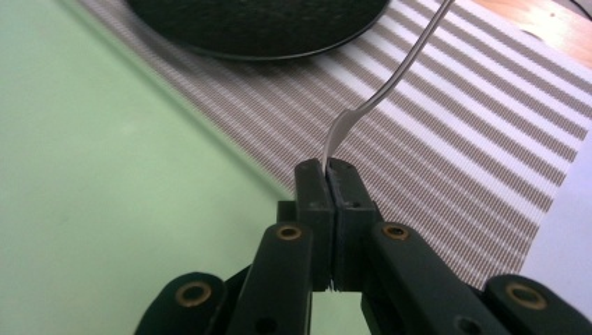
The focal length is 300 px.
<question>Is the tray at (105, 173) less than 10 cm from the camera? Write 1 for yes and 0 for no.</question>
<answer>0</answer>
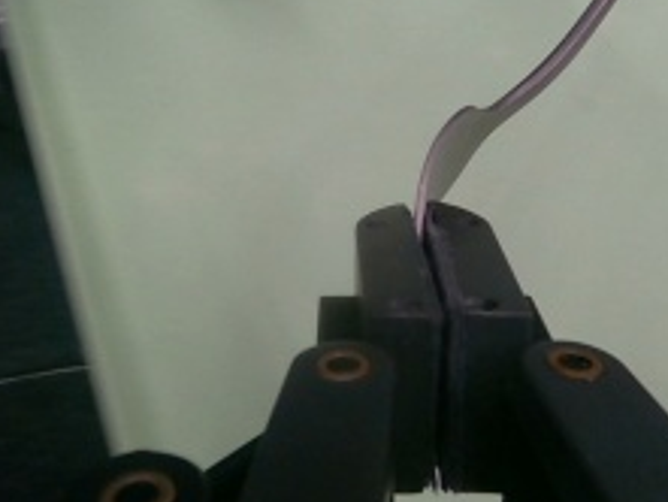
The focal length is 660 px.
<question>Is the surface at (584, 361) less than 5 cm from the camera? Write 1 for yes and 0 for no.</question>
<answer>0</answer>
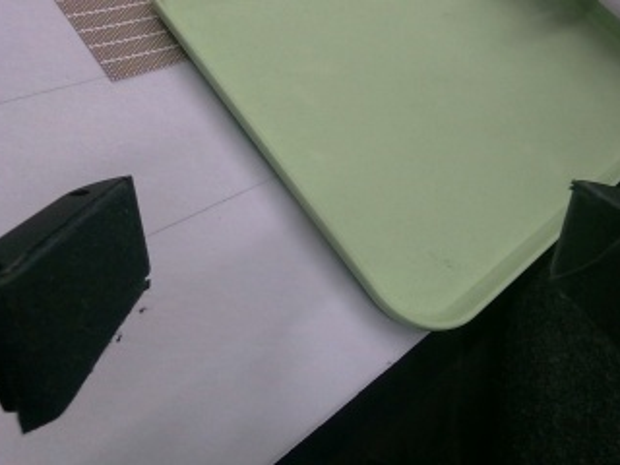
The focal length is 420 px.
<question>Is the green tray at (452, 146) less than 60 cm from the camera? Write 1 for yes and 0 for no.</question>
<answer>1</answer>
